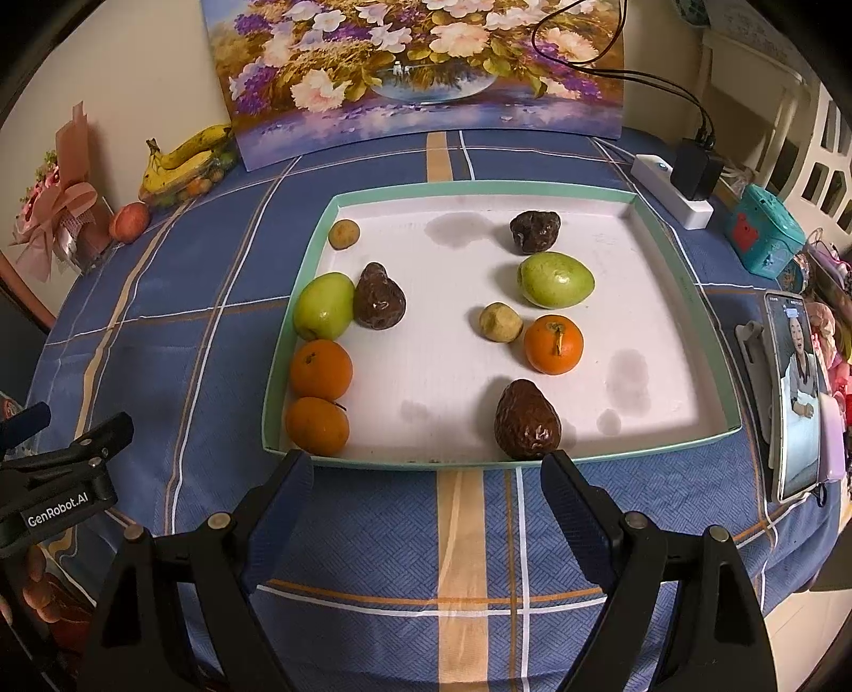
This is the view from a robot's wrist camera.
### I need the shallow white tray at (687, 298) at the green fruit at (324, 306). Do I move it left or right in the picture?
left

### If the small tan fruit at (344, 235) were picked up and set down at the dark round fruit at (534, 230), which way would it have moved across the image: left or right?
right

### Find the small tan fruit at (344, 235) in the image. Is the power strip to the right or left of it?
right

### The dark wrinkled avocado doesn't move. Which way, right or left, does the shallow white tray at (687, 298) need to travel in the image to reach it?
left

